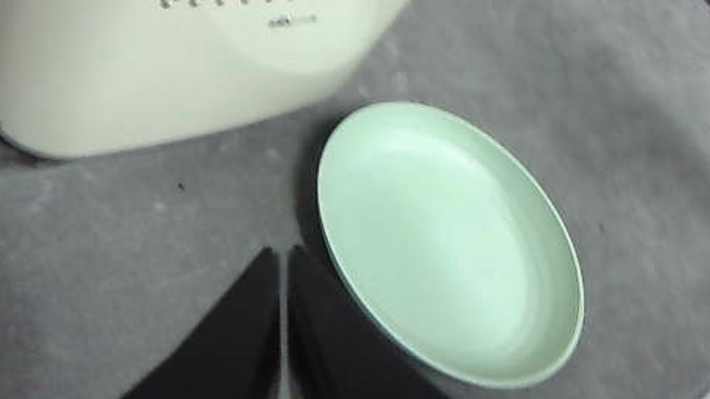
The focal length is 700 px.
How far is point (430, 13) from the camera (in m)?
0.658
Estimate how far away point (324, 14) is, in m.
0.371
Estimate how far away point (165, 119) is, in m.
0.383
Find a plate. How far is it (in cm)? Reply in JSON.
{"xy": [448, 242], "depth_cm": 48.2}
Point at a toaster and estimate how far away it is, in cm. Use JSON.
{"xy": [130, 5], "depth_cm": 29.0}
